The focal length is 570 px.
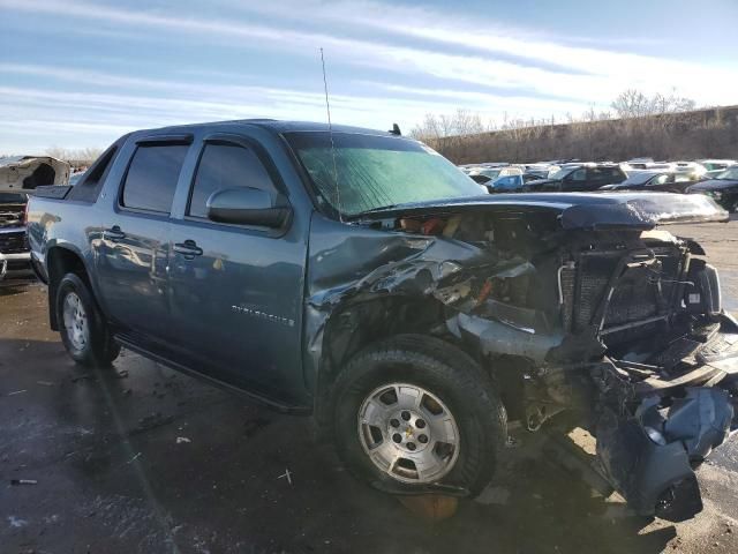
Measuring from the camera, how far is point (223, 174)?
11.5ft

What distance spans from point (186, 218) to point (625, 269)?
2.55 meters

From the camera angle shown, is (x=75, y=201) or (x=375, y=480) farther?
(x=75, y=201)

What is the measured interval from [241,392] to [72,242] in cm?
235

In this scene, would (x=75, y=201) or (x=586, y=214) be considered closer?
(x=586, y=214)

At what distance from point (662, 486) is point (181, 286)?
2773mm

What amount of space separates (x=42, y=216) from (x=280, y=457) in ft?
11.1

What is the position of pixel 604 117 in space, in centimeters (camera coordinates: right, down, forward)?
(3067, -2077, 7425)

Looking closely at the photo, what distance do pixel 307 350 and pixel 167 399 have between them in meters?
1.91

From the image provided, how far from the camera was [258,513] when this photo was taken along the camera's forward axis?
287 centimetres

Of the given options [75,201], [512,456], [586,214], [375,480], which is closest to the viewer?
[586,214]

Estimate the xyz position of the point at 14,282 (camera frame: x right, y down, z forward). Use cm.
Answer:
(-581, 9, 936)

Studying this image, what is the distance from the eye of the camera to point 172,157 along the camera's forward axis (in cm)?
390

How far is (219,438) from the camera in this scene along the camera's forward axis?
368 centimetres

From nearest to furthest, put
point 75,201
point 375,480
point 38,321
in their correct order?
point 375,480 < point 75,201 < point 38,321

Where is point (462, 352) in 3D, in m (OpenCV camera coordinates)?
(0.43, 0.35, 2.64)

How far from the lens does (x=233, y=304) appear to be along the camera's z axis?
3254 millimetres

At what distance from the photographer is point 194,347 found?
3643mm

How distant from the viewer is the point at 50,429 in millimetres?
3836

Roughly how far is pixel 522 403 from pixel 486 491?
67 cm

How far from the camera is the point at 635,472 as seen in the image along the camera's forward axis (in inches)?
91.0

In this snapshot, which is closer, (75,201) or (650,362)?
(650,362)

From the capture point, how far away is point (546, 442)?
350 centimetres
